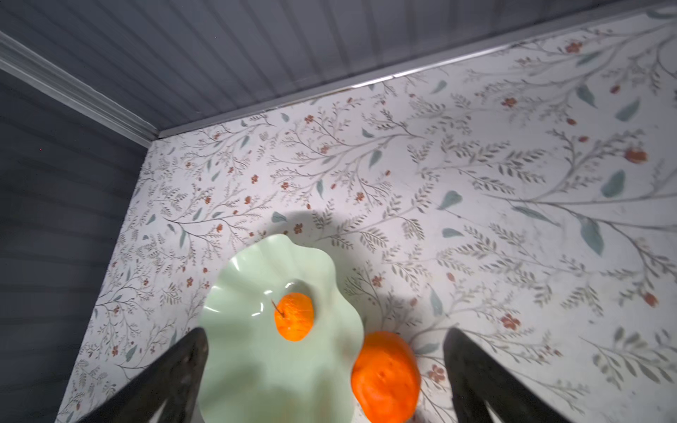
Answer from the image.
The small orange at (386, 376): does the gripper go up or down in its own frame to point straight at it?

down

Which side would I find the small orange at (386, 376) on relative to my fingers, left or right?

right

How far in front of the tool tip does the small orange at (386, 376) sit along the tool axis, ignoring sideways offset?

64 millimetres

